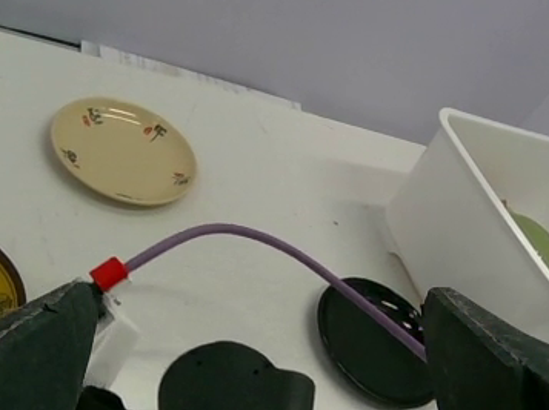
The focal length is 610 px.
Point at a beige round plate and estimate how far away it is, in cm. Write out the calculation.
Pixel: (120, 148)
Edge pixels: (52, 123), (193, 179)
Span in pixels = sqrt((193 - 52)**2 + (179 - 123)**2) = 152 px
True span ~ 14.9 cm
Depth = focal length * true span / span in pixels = 610 * 14.9 / 152 = 59.8 cm
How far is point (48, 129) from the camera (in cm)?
59.7
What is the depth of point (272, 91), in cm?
88.3
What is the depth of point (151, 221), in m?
0.581
